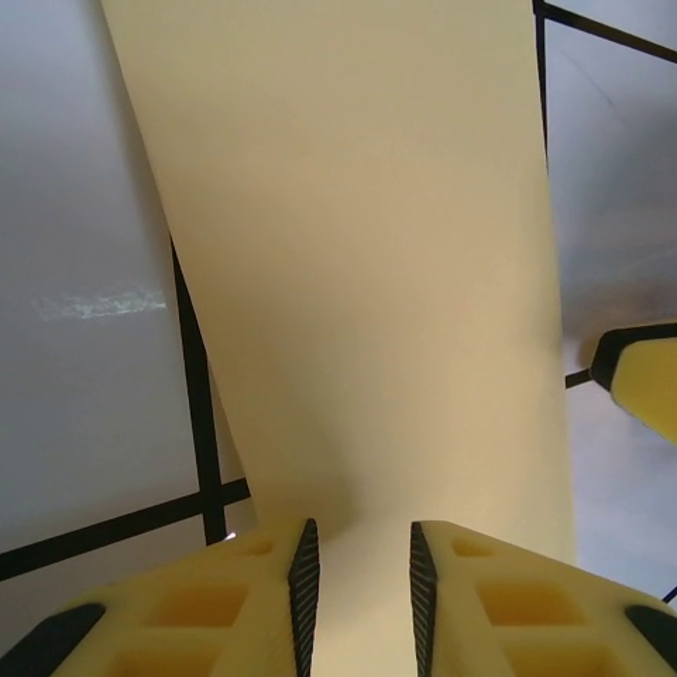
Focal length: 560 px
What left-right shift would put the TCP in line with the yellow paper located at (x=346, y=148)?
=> 4 millimetres left
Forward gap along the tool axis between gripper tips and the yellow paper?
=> 44 millimetres
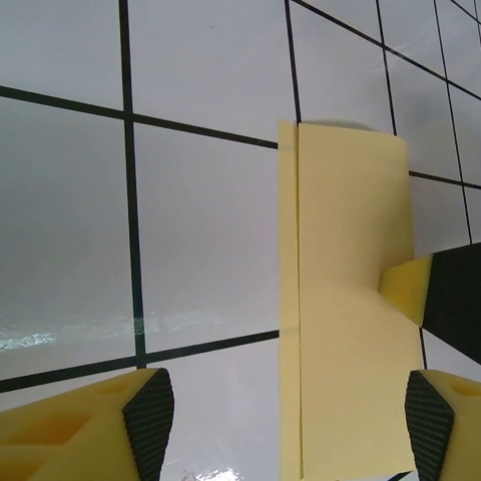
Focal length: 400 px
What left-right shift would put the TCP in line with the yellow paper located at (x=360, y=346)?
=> 44 millimetres right
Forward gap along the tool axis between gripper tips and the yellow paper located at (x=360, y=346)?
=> 116 millimetres
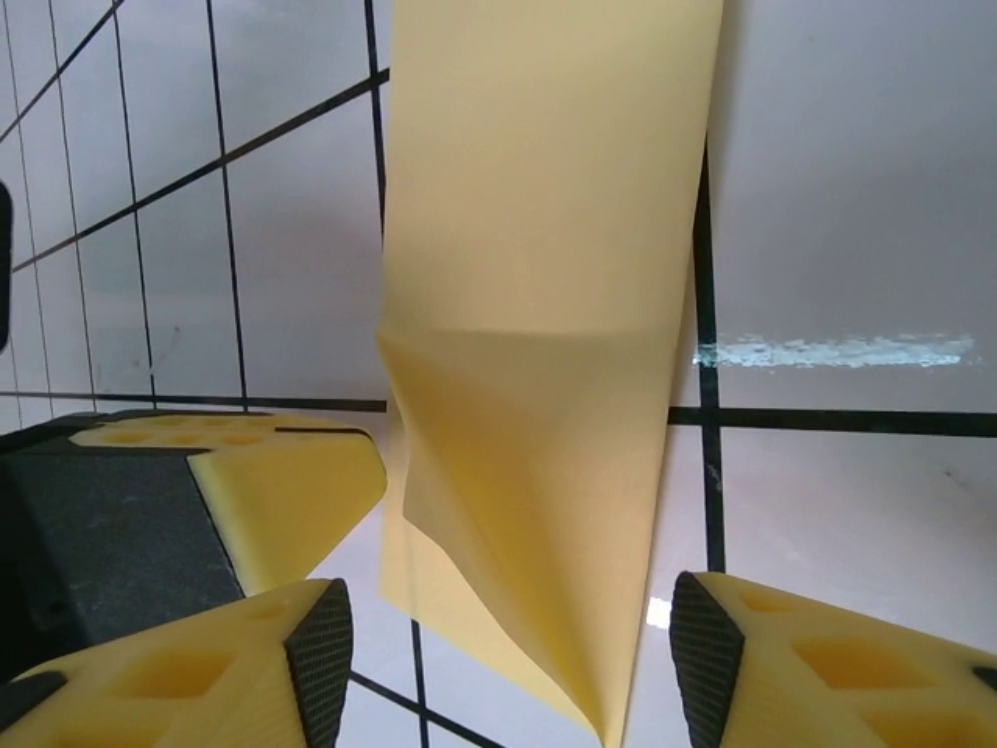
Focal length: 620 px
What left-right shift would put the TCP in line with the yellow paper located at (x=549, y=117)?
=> 10 millimetres right
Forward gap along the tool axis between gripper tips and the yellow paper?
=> 91 millimetres
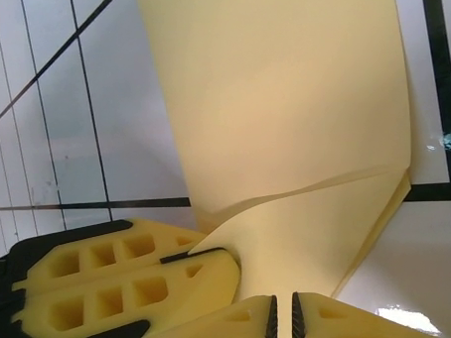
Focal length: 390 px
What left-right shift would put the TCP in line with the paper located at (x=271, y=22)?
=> 4 millimetres left
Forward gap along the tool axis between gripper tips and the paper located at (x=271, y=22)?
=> 52 millimetres
